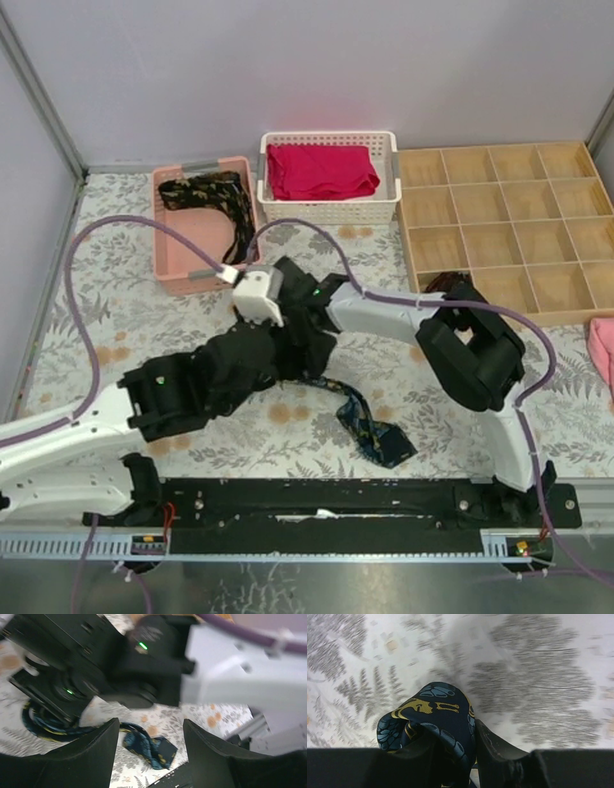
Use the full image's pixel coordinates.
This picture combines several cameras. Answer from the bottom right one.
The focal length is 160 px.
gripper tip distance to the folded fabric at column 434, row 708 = 47 mm
